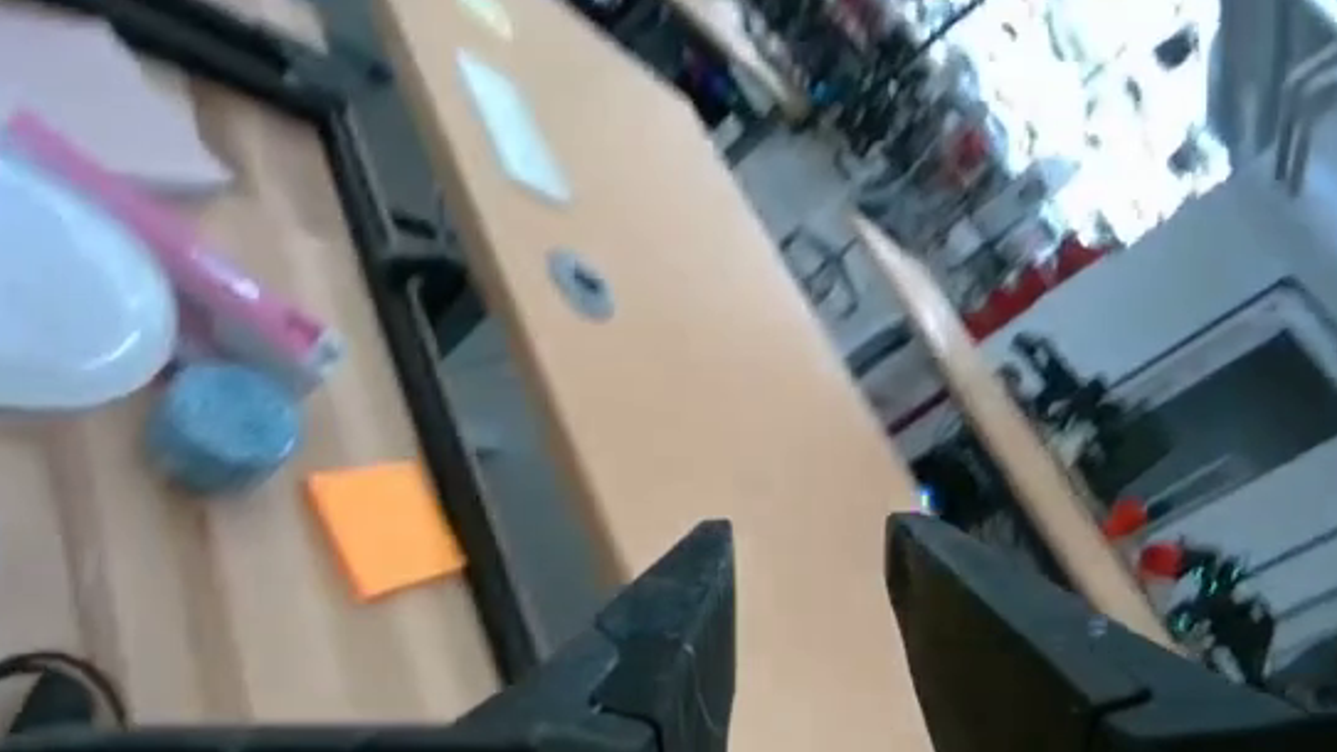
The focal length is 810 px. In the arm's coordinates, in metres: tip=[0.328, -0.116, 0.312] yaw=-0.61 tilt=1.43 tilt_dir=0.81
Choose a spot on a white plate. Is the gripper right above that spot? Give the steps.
White plate: at (33, 265)
Going straight down, the gripper lands: below the image
Gap right in the image: about -0.171 m
Gap up in the image: about 0.218 m
Image right, in the arm's axes = (cos(yaw), sin(yaw)) = (cos(-0.61), sin(-0.61)) = (0.820, -0.573)
Image up, in the arm's axes = (-sin(yaw), cos(yaw)) = (0.573, 0.820)
Move = gap right * image right + gap up * image up = -0.171 * (0.820, -0.573) + 0.218 * (0.573, 0.820) = (-0.015, 0.277) m
Goal = tip + move = (0.328, -0.116) + (-0.015, 0.277) = (0.313, 0.161) m
Length of the move = sqrt((-0.015)^2 + 0.277^2) = 0.277 m
Lined up (within 0.02 m)? 0.277 >= 0.02, so no
